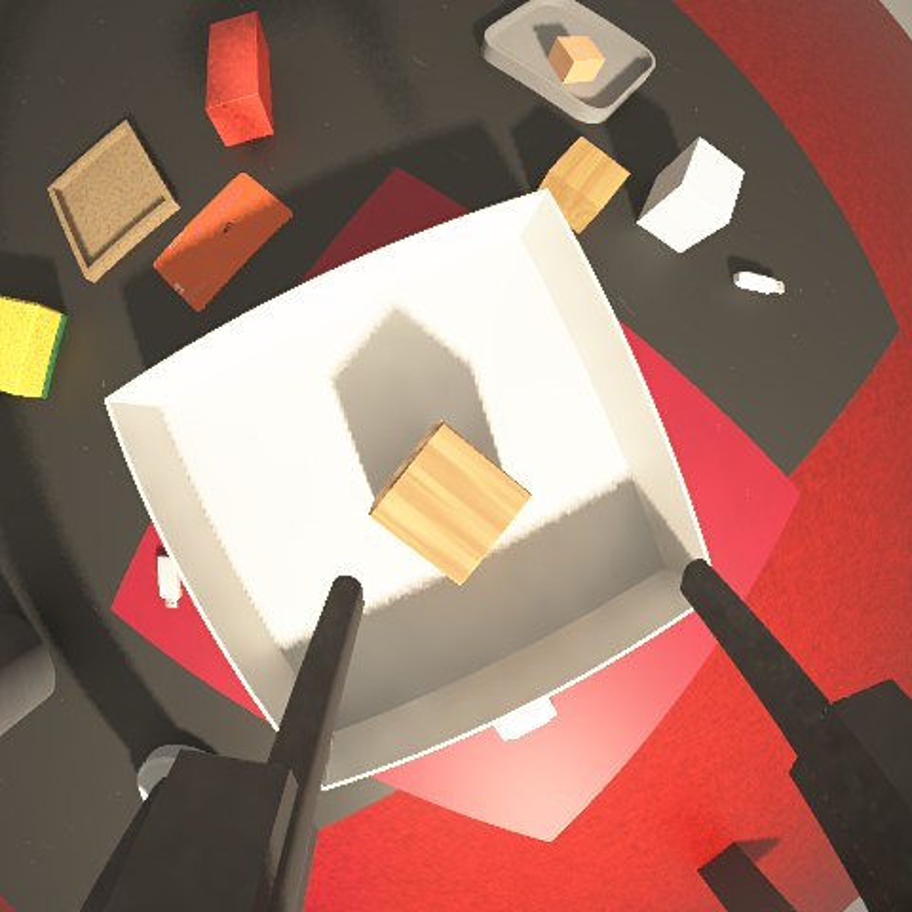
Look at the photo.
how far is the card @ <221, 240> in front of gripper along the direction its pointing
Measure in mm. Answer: About 191 mm.
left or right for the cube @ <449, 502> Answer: Left.
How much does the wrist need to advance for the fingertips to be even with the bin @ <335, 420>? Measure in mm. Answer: About 165 mm.
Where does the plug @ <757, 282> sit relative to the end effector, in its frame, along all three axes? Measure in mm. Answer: Right by 207 mm, up by 102 mm and forward by 211 mm.
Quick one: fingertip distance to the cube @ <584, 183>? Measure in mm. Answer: About 241 mm.
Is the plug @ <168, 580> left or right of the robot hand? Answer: Left.
